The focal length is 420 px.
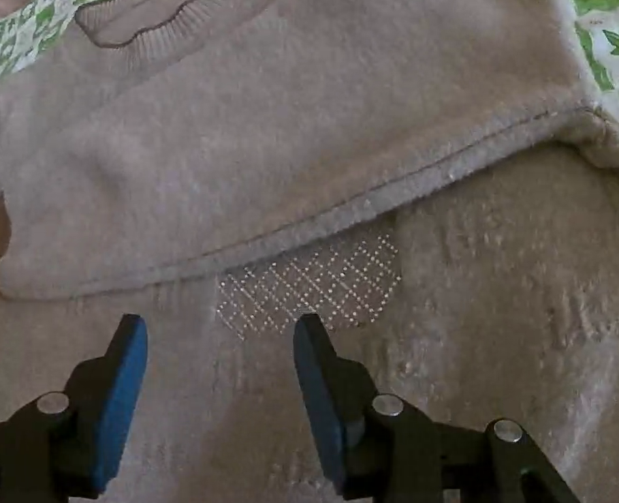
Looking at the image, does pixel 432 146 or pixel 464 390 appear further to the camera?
pixel 432 146

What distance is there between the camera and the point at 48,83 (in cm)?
27.8

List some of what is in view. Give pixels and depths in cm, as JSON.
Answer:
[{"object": "beige knit sweater", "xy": [257, 109], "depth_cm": 19.2}]

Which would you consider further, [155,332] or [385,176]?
[155,332]

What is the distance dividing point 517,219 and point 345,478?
0.325ft

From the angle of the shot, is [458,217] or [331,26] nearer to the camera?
[458,217]

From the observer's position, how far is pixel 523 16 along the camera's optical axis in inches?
5.60

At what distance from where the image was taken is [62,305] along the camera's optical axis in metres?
0.199

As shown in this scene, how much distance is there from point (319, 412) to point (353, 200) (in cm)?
8.3

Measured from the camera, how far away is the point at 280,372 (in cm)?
15.1

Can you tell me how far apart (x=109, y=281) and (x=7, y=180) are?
16.8 centimetres

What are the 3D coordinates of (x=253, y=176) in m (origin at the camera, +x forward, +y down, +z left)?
(0.184, -0.033, 0.025)

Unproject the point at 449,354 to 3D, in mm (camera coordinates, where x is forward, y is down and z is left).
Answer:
(127, 33, -45)

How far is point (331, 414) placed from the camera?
84mm

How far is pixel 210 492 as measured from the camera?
0.141m

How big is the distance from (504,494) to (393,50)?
17.4 centimetres

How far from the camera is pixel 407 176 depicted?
0.477 feet

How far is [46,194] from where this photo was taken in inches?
9.08
